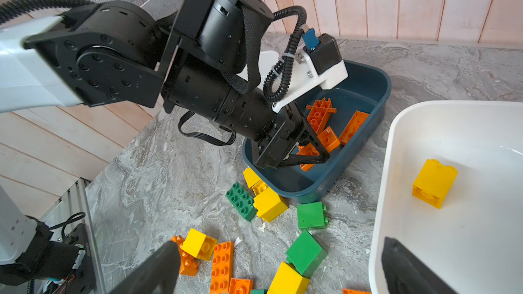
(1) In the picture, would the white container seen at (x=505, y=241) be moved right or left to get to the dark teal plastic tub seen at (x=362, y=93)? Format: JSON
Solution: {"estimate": "left"}
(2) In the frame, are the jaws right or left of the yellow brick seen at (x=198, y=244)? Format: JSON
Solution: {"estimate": "right"}
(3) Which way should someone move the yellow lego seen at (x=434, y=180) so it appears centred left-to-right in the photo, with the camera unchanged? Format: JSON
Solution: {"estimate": "left"}
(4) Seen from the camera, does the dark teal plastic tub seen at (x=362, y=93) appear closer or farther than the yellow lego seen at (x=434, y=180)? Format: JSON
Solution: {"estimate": "farther"}
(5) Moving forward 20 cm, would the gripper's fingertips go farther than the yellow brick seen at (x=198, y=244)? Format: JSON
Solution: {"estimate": true}
